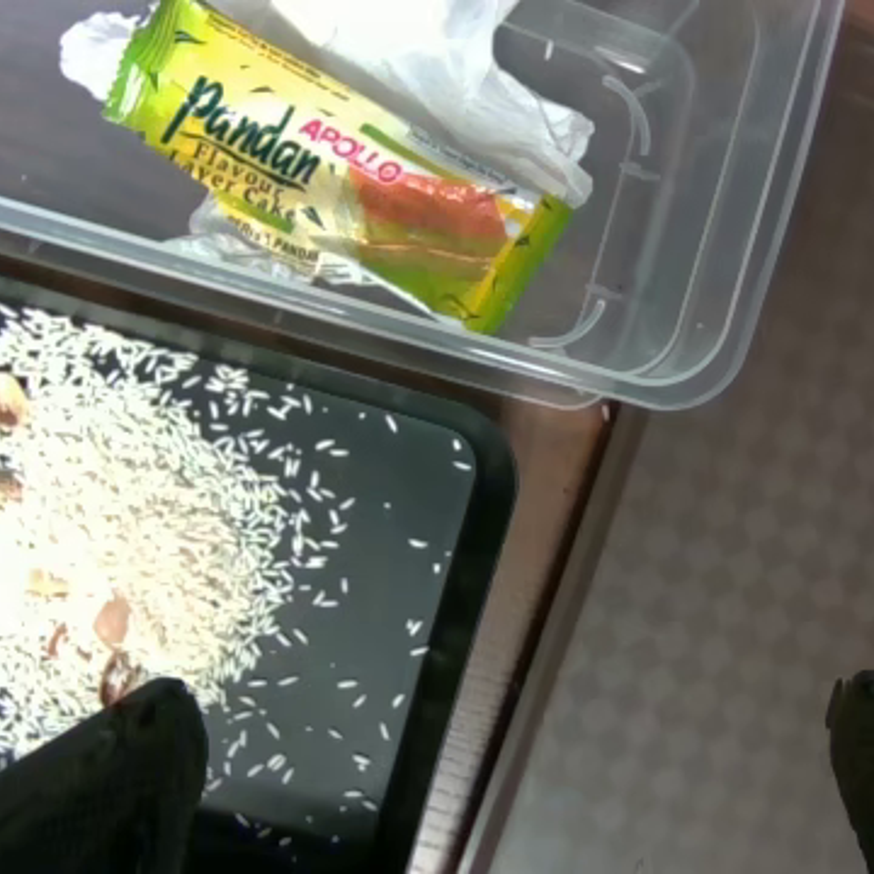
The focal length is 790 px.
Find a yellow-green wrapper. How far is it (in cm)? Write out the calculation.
Location: (328, 178)
Edge pixels: (122, 65), (524, 288)
Span in the image = sqrt((524 - 122)**2 + (288 - 65)**2) = 460 px
Actual span ~ 13.3 cm
Depth = focal length * actual span / span in the image = 790 * 13.3 / 460 = 22.8 cm
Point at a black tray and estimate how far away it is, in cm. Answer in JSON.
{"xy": [433, 498], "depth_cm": 28.9}
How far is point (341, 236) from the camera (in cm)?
24.8
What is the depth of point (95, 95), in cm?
24.2
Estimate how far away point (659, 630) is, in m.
0.30
